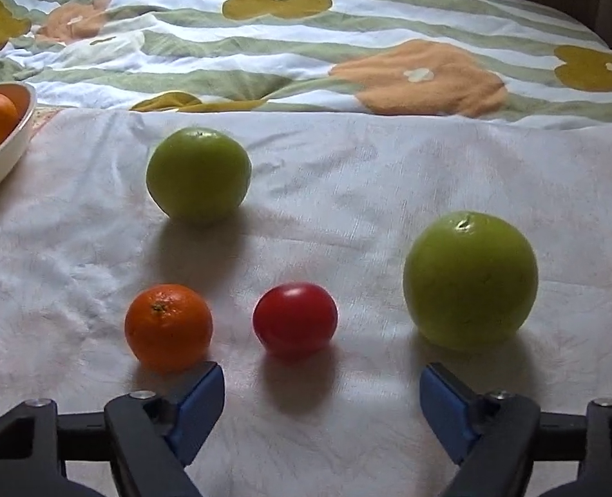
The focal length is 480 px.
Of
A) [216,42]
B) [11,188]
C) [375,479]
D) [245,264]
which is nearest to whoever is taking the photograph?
[375,479]

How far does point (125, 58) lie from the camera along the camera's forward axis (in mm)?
883

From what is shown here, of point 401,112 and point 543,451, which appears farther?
point 401,112

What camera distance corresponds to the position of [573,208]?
24.1 centimetres

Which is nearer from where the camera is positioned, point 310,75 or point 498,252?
point 498,252

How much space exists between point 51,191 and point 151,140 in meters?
0.08

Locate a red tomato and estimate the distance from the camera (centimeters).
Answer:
(295, 318), 18.2 centimeters

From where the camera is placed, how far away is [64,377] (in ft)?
0.63

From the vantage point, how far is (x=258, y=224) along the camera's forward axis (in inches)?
9.84

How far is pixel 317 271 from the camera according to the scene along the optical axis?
0.23 m

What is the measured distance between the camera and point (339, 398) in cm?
17.9

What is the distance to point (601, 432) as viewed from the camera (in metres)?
0.07

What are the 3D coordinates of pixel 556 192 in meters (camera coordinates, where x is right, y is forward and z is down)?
(0.145, 0.252, -0.034)

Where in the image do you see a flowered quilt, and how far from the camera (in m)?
(287,43), 0.847 m

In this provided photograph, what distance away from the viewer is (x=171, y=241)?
9.66 inches

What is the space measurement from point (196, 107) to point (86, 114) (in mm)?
340

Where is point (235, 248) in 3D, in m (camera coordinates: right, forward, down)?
(-0.035, 0.239, 0.000)

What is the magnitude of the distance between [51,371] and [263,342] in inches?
3.98

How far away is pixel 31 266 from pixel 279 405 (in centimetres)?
16.4
